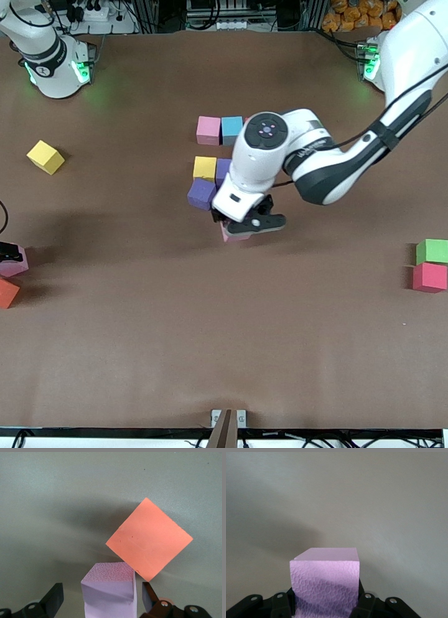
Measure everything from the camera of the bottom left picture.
Input: Give the lateral move that would center the gripper on the orange cube located at x=149, y=539. (Unit: cm)
Output: Right: 4.5 cm
